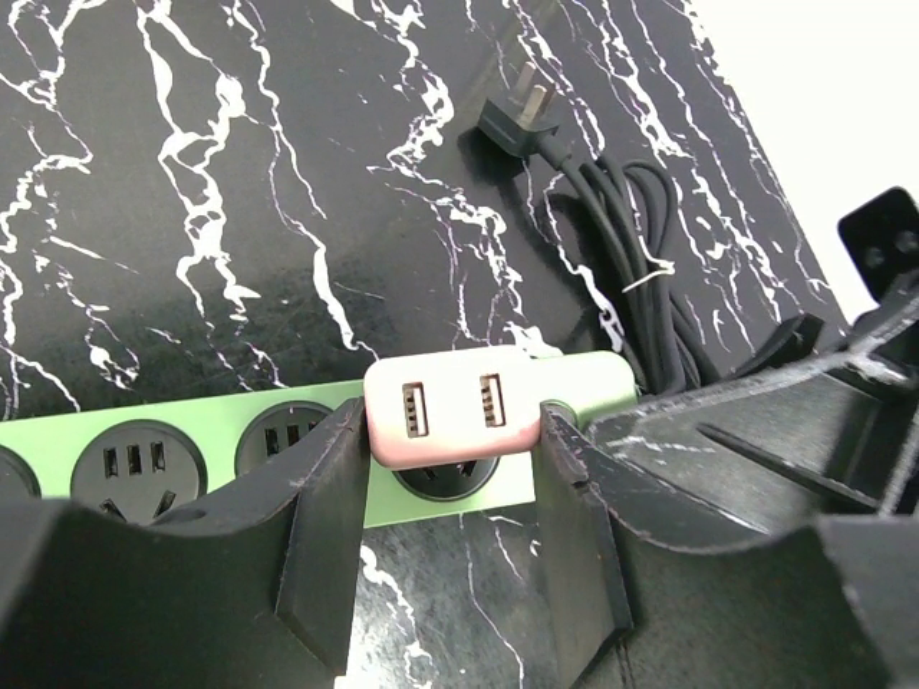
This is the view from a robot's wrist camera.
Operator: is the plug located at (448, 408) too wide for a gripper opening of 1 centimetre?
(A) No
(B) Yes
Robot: B
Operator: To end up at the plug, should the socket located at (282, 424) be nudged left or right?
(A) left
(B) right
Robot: B
